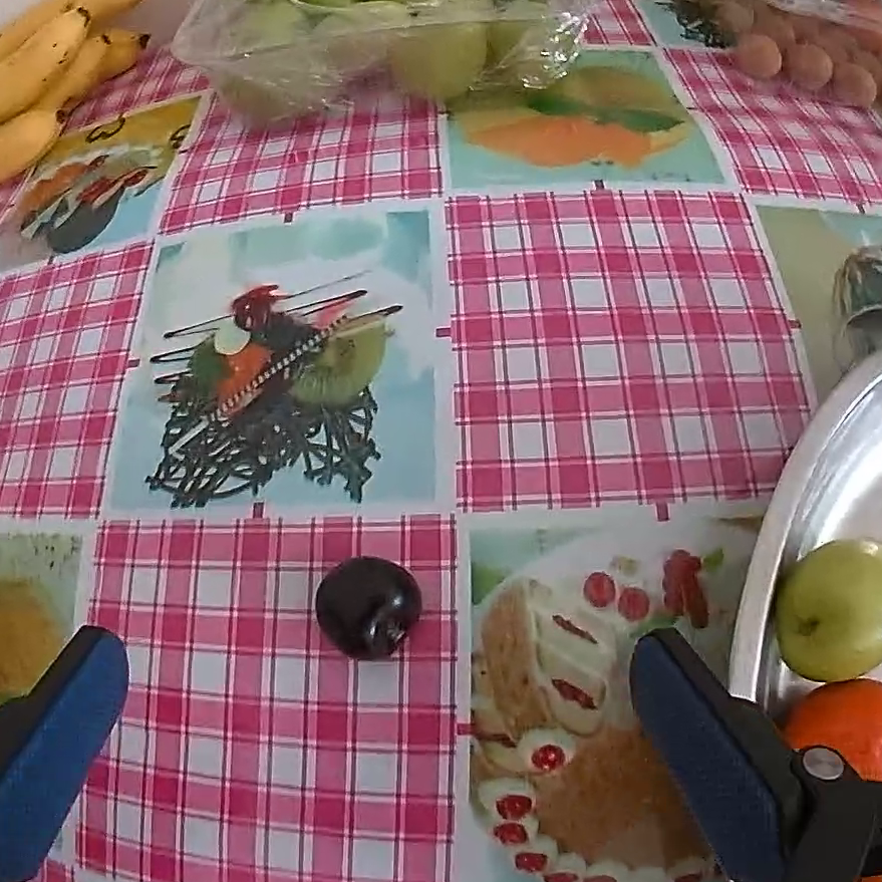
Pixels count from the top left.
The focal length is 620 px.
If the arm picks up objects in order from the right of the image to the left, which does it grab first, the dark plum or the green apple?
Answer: the green apple
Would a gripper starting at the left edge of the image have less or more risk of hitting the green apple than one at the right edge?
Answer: less
